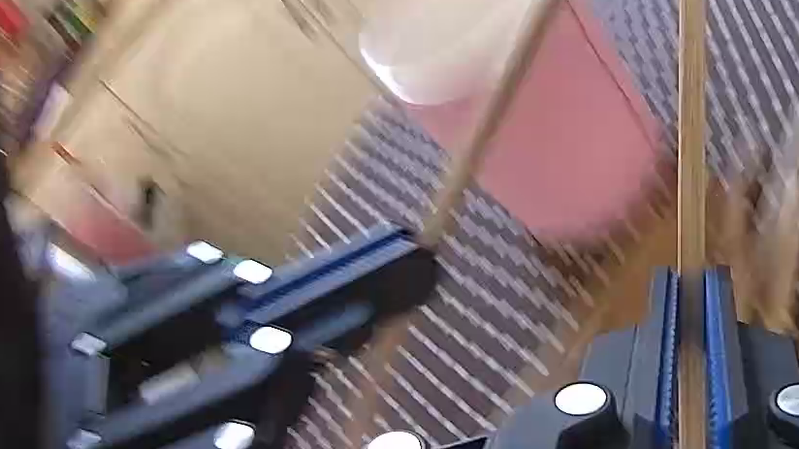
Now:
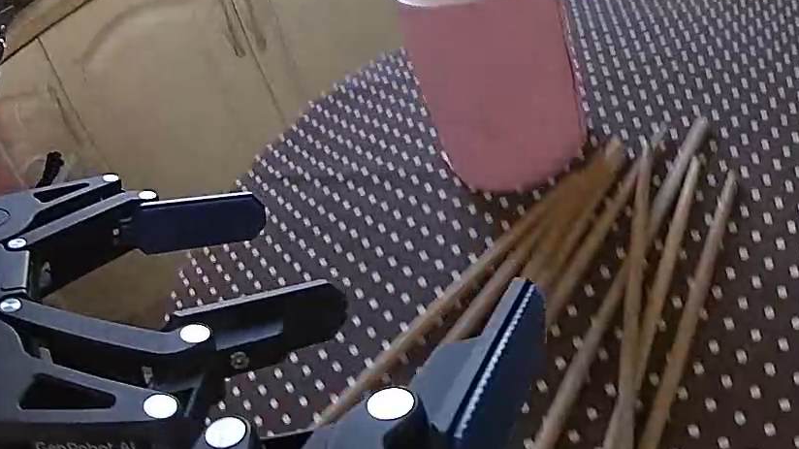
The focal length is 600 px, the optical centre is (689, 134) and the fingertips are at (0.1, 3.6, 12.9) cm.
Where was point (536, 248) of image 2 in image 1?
[614, 316]
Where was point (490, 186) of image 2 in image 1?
[553, 229]
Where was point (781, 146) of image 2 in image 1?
out of view
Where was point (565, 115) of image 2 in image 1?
[624, 148]
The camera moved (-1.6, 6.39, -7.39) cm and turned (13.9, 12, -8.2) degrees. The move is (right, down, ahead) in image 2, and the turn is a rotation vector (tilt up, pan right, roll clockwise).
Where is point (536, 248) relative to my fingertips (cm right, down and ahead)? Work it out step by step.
In image 1: (614, 316)
Lens distortion: small
With the camera's turn undone = (614, 316) rotated by (-13.9, -12, 8.2) degrees = (422, 483)
Disparity in y = 483 − 248 = 235 px
Pixels from centre = 483 − 134 = 349 px
Depth = (focal length × move down − pixels from centre × move ahead) / disparity = (600 × 6.39 − 349 × (-7.39)) / 235 = (3834 − (-2579.11)) / 235 = 6413.11 / 235 = 27.3 cm
Right of the camera ≈ -7.2 cm
Down from the camera ≈ 5.4 cm
From the fingertips = (right, down, depth) − fingertips = (-7.2, 5.4, 27.3) − (0.1, 3.6, 12.9) = (-7.3, 1.8, 14.4) cm
Would the fingertips close on that exact spot? no
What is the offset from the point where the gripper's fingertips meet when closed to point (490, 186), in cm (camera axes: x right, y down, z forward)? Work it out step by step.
In image 1: (553, 229)
Lens distortion: small
With the camera's turn undone = (553, 229) rotated by (-13.9, -12, 8.2) degrees = (370, 368)
Disparity in y = 368 − 186 = 182 px
Pixels from centre = 368 − 134 = 234 px
Depth = (focal length × move down − pixels from centre × move ahead) / disparity = (600 × 6.39 − 234 × (-7.39)) / 182 = (3834 − (-1729.26)) / 182 = 5563.26 / 182 = 30.6 cm
Right of the camera ≈ -10.6 cm
Down from the camera ≈ 2.8 cm
From the fingertips = (right, down, depth) − fingertips = (-10.6, 2.8, 30.6) − (0.1, 3.6, 12.9) = (-10.7, -0.8, 17.7) cm
Would the fingertips close on that exact spot? no
